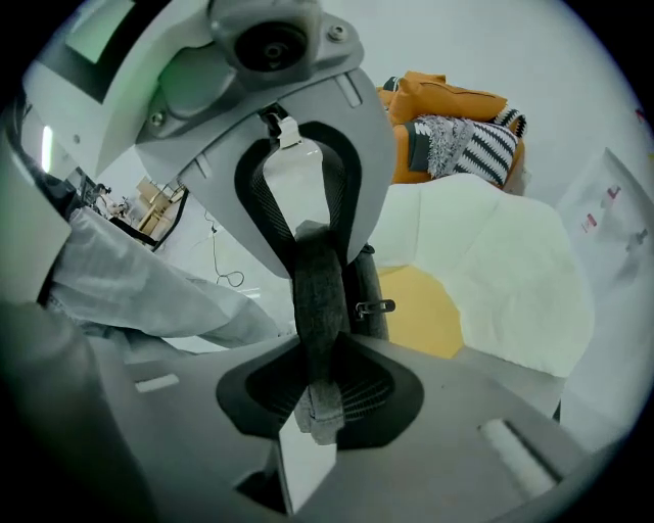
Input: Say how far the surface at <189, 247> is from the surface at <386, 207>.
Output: Around 190 centimetres, point to point.
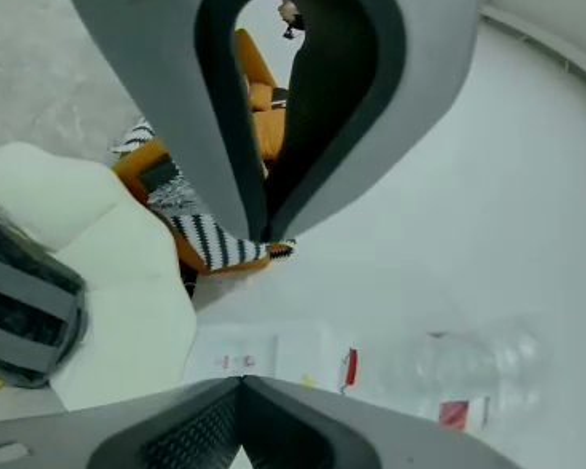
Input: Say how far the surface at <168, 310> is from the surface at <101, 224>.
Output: Around 31 centimetres, point to point.
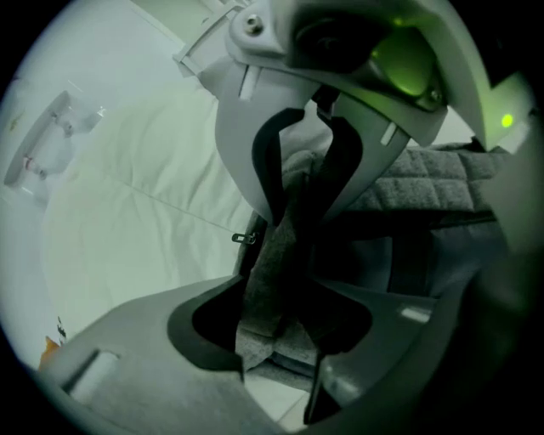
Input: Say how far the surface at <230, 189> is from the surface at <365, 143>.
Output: Around 16 centimetres, point to point.
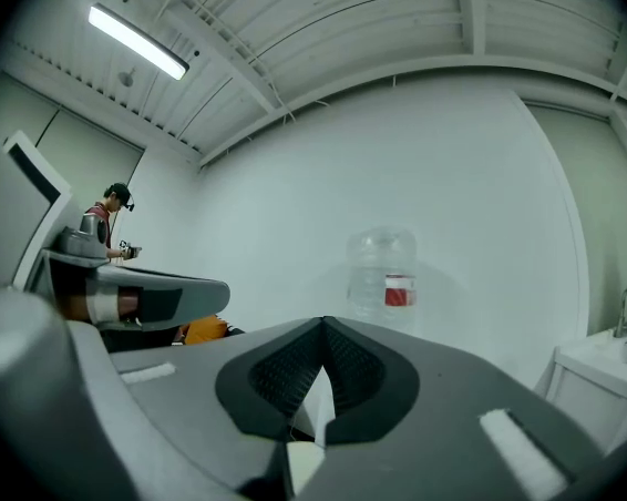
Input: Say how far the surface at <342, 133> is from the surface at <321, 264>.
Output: Around 107 centimetres, point to point.
